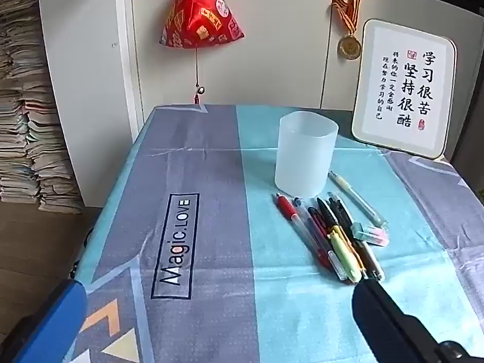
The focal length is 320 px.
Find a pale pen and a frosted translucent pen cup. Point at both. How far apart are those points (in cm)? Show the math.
Pale pen: at (358, 198), depth ≈ 41.2 cm
Frosted translucent pen cup: at (306, 154), depth ≈ 37.9 cm
Gap across the image ≈ 10.1 cm
Depth gap = 41.2 − 37.9 = 3.3 cm
Total distance = √(gap across the image² + depth gap²) = √(10.1² + 3.3²) = 10.6 cm
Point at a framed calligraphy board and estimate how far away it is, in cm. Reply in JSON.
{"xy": [403, 88], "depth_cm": 50.1}
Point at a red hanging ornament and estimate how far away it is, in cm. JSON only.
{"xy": [201, 13], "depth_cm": 60.9}
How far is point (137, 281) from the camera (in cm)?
30.9
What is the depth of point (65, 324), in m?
0.09
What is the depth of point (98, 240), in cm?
35.1
